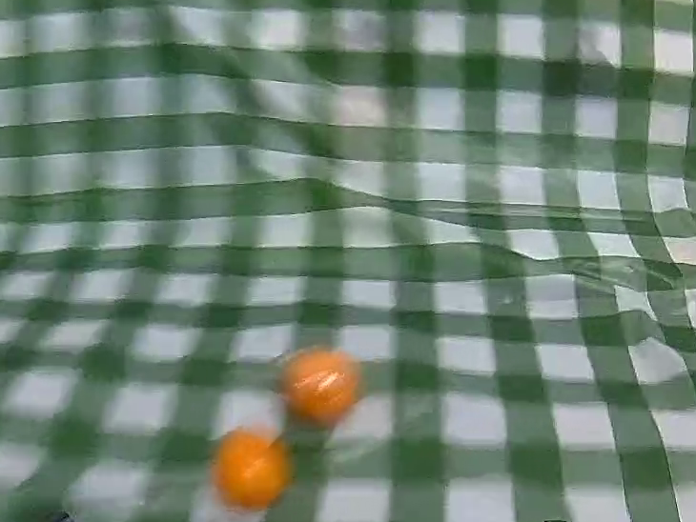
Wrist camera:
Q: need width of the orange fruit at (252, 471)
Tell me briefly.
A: Probably around 0.036 meters.
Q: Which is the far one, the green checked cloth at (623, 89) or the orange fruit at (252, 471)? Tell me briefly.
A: The farther one is the green checked cloth.
